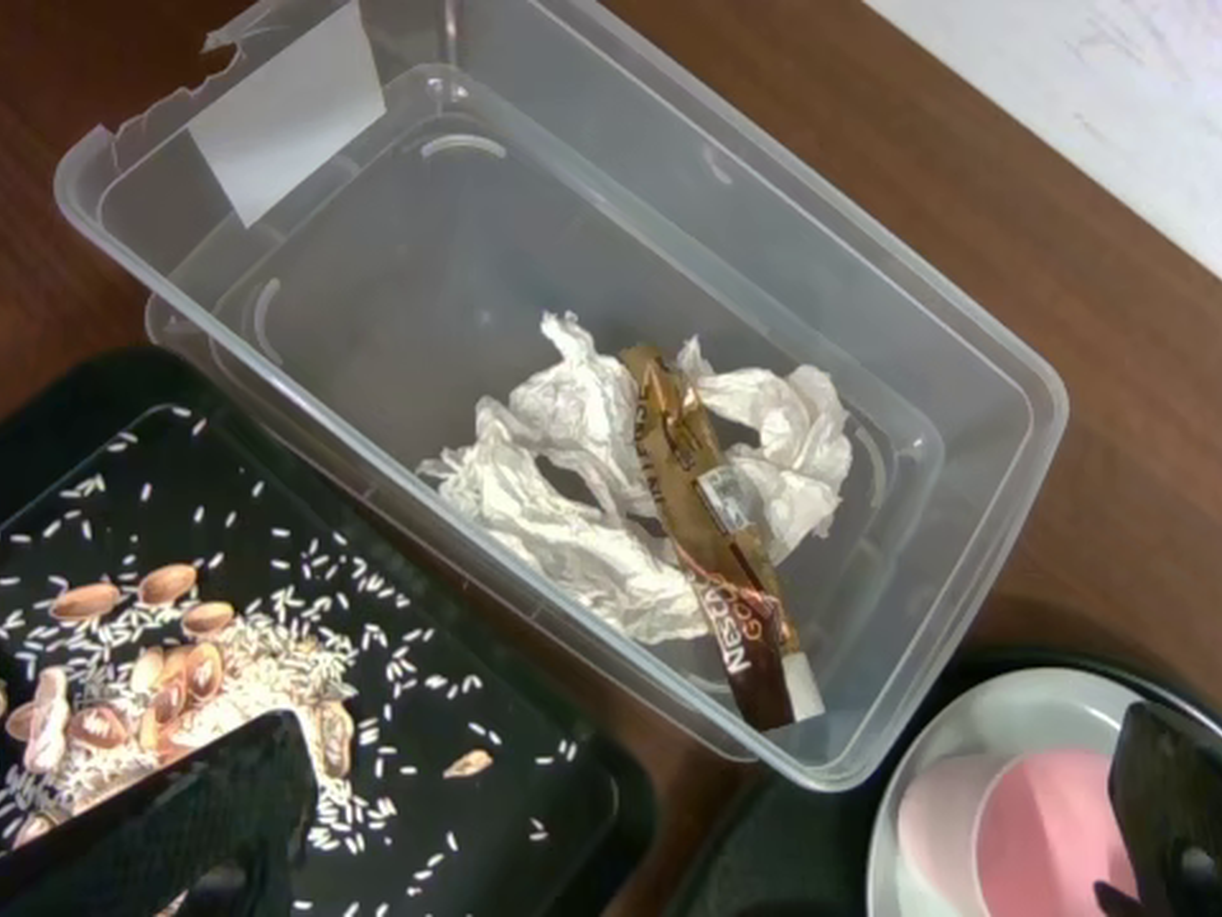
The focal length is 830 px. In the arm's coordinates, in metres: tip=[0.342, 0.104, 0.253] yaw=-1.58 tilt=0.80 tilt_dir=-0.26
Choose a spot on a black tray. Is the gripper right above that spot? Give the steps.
Black tray: at (133, 421)
Where the gripper would land: (558, 730)
Error right in the picture: about -0.176 m
Error up in the picture: about 0.115 m
Picture right, in the arm's axes = (cos(yaw), sin(yaw)) = (cos(-1.58), sin(-1.58)) = (-0.009, -1.000)
Picture up, in the arm's axes = (-sin(yaw), cos(yaw)) = (1.000, -0.009)
Move = error right * picture right + error up * picture up = -0.176 * (-0.009, -1.000) + 0.115 * (1.000, -0.009) = (0.117, 0.175) m
Target = tip + move = (0.342, 0.104) + (0.117, 0.175) = (0.459, 0.279) m
Distance to move = sqrt(0.117^2 + 0.175^2) = 0.211 m
Lined up (within 0.02 m)? 0.211 >= 0.02, so no
